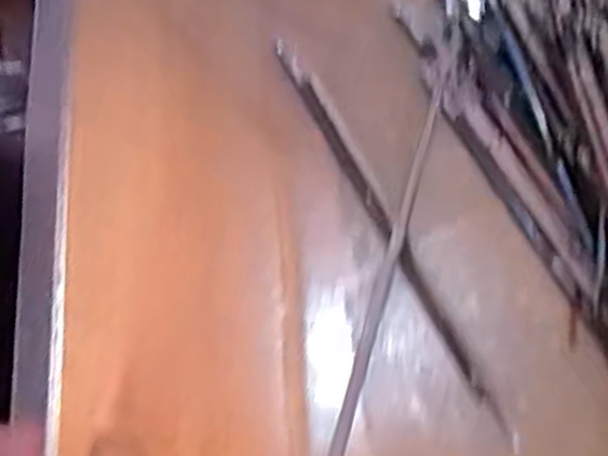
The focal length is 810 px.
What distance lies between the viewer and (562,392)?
11.29 inches

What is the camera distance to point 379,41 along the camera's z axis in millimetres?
354

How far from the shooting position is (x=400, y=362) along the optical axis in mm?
292

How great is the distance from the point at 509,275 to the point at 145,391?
0.142 meters

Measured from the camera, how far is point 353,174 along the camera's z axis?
323mm

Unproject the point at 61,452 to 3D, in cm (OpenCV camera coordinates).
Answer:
(-8.4, 7.7, 27.7)

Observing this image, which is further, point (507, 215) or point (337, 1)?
point (337, 1)

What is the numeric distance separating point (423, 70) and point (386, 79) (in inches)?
0.63

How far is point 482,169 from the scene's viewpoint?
0.330 m

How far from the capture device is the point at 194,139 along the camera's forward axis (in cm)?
34.1

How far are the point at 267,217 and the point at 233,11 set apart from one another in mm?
101

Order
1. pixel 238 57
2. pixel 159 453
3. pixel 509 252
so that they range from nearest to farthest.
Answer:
pixel 159 453 < pixel 509 252 < pixel 238 57

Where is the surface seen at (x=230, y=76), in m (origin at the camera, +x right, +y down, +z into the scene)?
(-0.031, -0.064, 0.346)

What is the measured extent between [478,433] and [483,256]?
6.9 cm

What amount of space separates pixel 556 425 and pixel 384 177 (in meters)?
0.114

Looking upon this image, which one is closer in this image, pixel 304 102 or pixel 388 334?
pixel 388 334

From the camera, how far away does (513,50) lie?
1.054 ft

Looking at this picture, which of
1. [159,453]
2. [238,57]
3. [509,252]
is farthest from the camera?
[238,57]

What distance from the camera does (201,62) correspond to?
1.143 ft

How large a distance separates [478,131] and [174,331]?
0.477 ft

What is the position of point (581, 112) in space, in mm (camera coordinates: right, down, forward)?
(100, -42, 295)

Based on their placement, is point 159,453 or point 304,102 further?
point 304,102

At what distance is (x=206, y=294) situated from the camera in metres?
0.309
